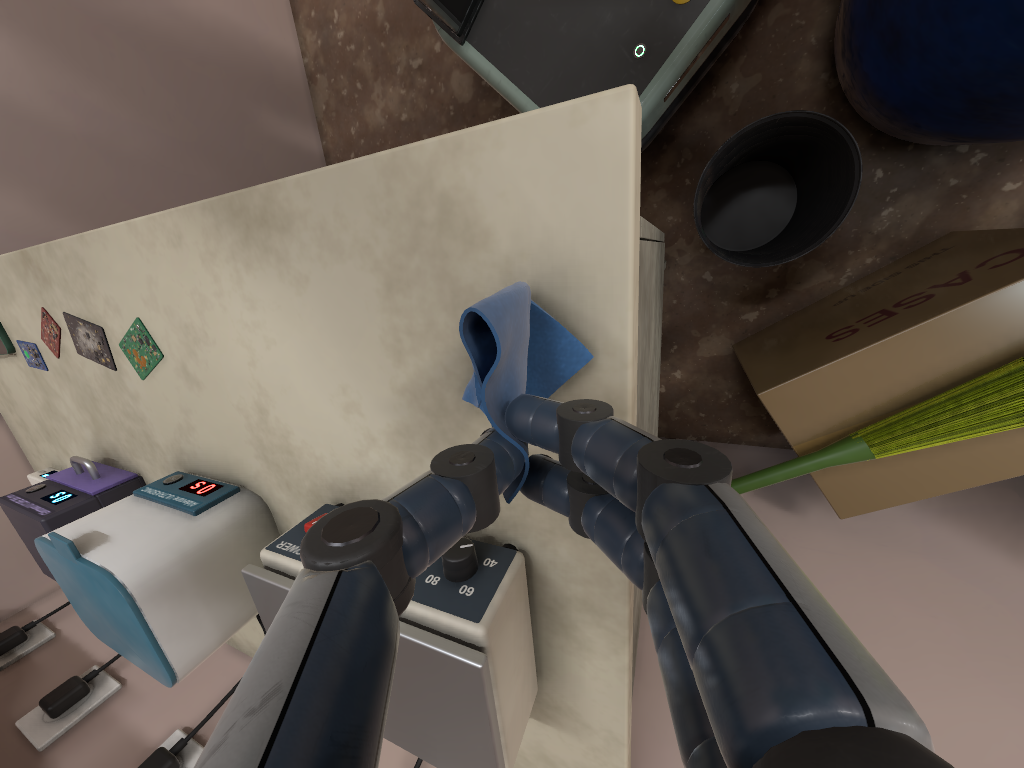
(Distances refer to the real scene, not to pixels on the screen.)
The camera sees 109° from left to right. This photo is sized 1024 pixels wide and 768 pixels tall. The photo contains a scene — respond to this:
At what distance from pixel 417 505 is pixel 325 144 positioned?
1566 millimetres

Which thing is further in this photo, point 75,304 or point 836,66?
point 836,66

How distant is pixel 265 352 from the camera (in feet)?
1.015

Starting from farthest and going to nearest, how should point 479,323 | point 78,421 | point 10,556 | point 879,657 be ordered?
1. point 10,556
2. point 78,421
3. point 879,657
4. point 479,323

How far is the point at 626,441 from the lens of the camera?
0.084 metres

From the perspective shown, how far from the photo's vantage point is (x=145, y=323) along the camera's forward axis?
371mm

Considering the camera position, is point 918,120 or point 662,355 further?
point 662,355

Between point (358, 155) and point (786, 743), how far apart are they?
1520mm

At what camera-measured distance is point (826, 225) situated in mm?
643

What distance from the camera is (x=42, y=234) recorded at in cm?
71.5

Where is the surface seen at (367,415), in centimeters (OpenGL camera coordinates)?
(-11.3, -2.5, -28.5)

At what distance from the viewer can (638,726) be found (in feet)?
1.474

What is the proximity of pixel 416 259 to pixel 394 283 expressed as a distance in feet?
0.078

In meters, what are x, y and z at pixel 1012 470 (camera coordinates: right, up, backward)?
(0.749, -0.129, -0.548)

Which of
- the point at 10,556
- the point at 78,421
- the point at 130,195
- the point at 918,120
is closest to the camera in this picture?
the point at 78,421

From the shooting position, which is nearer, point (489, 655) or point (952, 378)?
point (489, 655)

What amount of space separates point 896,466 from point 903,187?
0.584m

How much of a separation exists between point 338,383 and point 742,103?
1.030 metres

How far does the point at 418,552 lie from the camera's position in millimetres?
82

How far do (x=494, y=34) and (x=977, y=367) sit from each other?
0.988 m

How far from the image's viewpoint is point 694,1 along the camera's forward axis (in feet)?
1.955

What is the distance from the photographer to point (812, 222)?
709mm

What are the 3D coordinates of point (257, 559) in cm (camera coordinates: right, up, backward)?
(-26.5, -18.3, -38.2)
